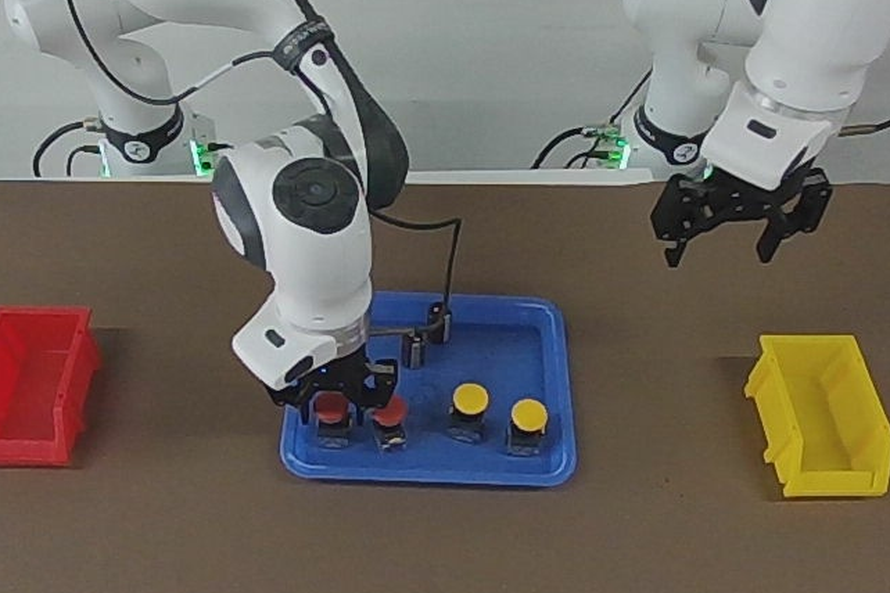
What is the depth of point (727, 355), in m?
1.07
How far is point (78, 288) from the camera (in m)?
1.12
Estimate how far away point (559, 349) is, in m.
1.05
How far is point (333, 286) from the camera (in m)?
0.70
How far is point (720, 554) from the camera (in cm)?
92.2
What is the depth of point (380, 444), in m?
0.98
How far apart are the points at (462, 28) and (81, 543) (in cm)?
129.1
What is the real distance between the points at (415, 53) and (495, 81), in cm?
19.3
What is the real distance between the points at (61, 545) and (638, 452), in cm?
65.3
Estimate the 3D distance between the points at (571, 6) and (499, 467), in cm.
114.8
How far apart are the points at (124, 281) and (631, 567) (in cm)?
73.0
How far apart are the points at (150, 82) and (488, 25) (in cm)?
80.9
